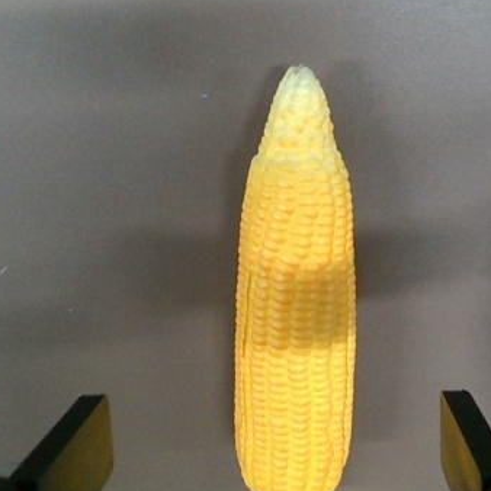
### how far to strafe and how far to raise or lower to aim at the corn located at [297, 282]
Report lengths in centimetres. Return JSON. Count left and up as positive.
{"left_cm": -0.5, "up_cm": 2.4}

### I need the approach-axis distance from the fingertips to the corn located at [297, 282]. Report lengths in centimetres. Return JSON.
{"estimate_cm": 4.3}

